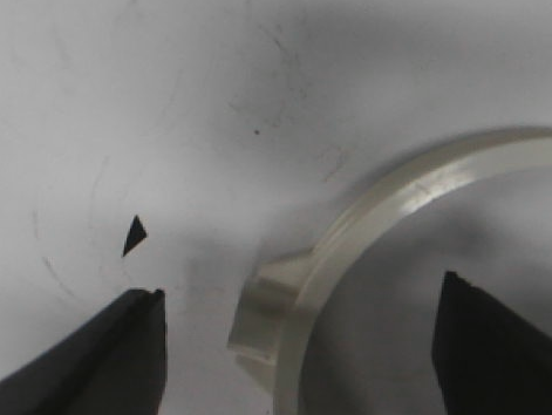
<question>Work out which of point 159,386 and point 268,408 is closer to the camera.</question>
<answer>point 159,386</answer>
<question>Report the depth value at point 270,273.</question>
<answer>roughly 14.6 centimeters</answer>
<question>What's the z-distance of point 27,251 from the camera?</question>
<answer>roughly 15.1 centimeters</answer>
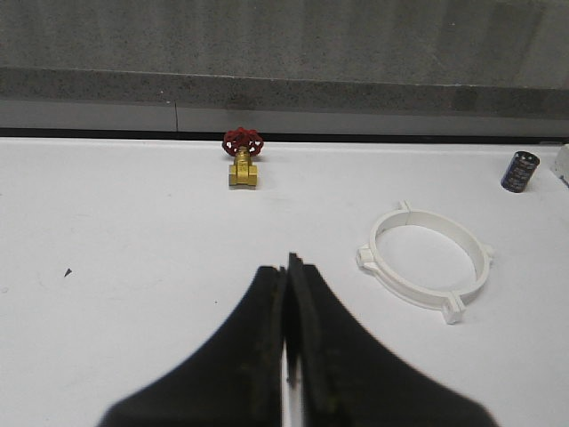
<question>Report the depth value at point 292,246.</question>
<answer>roughly 46.3 centimeters</answer>
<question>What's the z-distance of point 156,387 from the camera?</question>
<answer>roughly 6.3 centimeters</answer>
